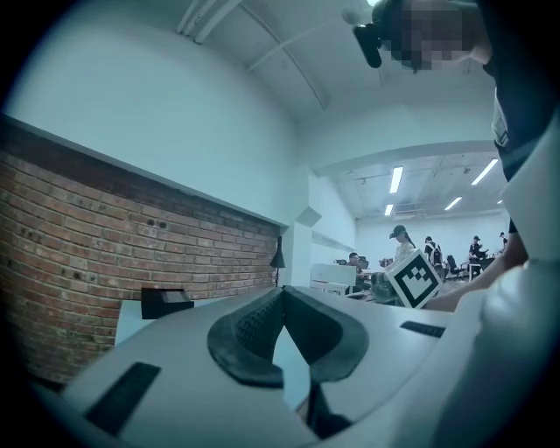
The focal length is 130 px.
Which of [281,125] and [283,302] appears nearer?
[283,302]

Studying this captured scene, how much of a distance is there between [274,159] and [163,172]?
1.00 m

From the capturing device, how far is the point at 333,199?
2843 millimetres

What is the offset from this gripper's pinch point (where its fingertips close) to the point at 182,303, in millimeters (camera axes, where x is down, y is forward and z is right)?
(337, 367, -480)

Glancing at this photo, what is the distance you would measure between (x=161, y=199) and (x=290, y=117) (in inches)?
78.50

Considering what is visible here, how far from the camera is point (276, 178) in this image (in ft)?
4.23

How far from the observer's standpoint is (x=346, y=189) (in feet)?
11.80

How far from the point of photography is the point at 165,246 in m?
0.61

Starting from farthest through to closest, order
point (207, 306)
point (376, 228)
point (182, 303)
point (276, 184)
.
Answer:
point (376, 228) > point (276, 184) > point (182, 303) > point (207, 306)

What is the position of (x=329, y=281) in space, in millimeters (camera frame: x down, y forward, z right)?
(823, 1647, 646)

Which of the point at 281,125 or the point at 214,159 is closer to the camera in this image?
the point at 214,159

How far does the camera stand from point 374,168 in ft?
8.61

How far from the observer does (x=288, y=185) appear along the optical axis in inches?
57.01

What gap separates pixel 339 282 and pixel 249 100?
2.37 m

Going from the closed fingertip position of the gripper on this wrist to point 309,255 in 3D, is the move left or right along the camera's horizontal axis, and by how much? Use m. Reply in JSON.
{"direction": "right", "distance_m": 0.324}

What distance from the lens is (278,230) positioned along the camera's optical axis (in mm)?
1465

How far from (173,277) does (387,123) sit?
94.46 inches

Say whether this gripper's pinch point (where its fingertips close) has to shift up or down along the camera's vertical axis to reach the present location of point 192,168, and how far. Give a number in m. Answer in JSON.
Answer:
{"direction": "up", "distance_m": 0.361}

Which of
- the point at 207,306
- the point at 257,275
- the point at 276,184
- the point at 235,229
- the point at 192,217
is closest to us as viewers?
the point at 207,306

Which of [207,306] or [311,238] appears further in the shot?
[311,238]

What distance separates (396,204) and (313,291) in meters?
5.92

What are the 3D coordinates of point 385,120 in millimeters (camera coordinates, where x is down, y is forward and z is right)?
(-1184, 1074, 1212)

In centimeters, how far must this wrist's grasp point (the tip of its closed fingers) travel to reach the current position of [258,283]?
118.2

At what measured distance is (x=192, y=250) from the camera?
0.73 metres

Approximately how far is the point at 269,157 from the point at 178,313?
4.415 feet

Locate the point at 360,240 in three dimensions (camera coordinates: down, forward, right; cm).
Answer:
(75.6, 472.3, 311.4)

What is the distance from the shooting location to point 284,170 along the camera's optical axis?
1.42 m
